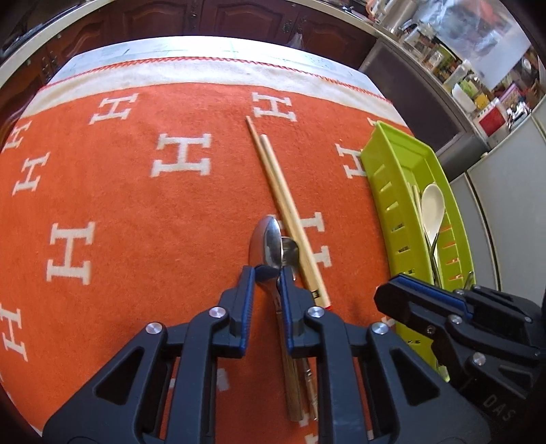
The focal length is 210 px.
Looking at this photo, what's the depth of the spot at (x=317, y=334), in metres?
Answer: 0.071 m
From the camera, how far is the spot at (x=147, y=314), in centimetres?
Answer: 10.3 cm
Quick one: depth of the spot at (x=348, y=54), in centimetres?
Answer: 71.3 cm
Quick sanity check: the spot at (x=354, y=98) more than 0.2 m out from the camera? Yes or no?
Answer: yes
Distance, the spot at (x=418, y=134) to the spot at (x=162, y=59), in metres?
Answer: 0.762 m
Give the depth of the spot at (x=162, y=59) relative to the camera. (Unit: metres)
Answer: 0.204 m
